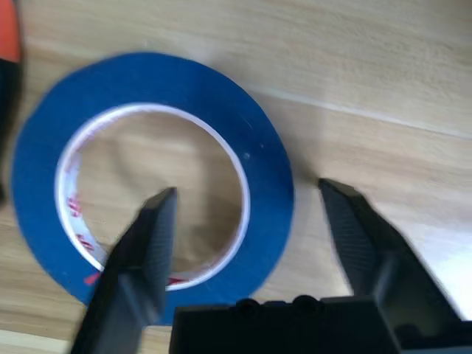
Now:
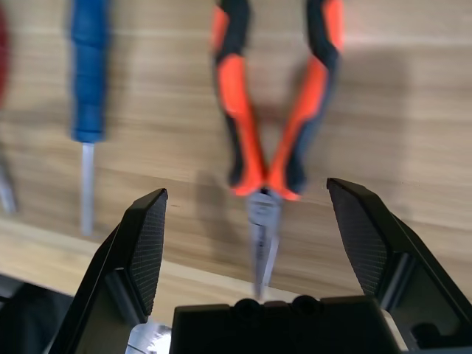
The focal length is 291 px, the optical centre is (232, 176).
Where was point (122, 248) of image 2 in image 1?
on the gripper
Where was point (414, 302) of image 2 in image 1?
on the gripper
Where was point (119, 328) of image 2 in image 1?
on the gripper
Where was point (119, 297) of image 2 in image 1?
on the gripper
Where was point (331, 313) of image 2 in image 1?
on the gripper
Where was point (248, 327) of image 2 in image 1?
on the gripper
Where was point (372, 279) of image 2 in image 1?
on the gripper
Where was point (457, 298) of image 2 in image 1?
on the gripper
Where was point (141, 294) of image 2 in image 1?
on the gripper
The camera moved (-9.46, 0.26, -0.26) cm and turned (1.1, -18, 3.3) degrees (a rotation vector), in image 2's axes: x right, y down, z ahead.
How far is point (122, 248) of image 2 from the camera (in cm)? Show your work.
Same point in image 1: it moves with the camera, so can't triangulate
Depth ≈ 8.6 cm
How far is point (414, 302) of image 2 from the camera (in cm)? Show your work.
Same point in image 1: it moves with the camera, so can't triangulate
Depth ≈ 7.9 cm
